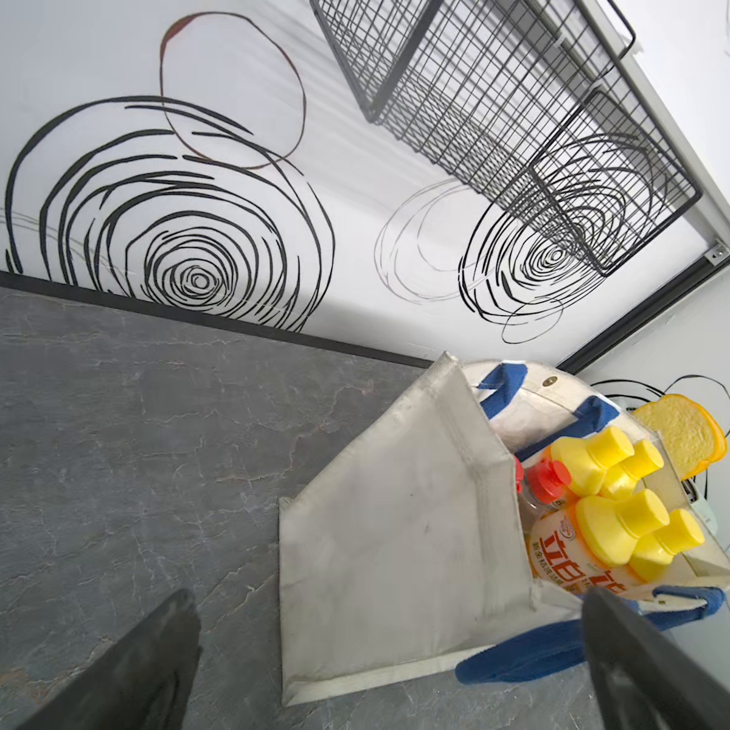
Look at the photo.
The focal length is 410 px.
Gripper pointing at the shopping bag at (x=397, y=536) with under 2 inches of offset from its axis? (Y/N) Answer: N
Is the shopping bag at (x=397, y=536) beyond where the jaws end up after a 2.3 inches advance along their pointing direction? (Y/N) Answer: Y
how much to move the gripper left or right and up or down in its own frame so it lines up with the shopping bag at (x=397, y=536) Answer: 0.3 inches to the right / 5.3 inches down
